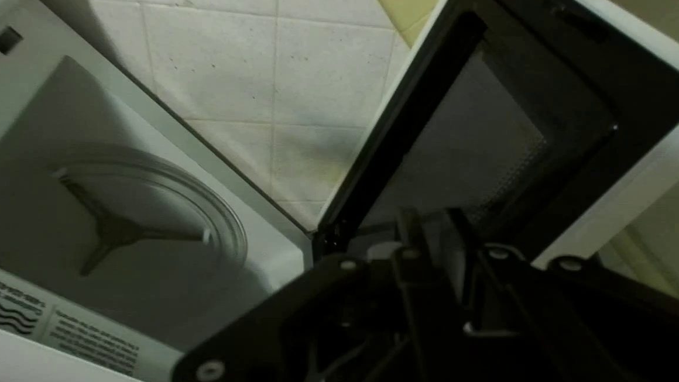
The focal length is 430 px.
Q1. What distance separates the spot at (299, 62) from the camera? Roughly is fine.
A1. Close to 41 centimetres.

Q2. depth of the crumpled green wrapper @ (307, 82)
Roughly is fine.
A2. I don't see a crumpled green wrapper.

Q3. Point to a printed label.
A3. (25, 320)

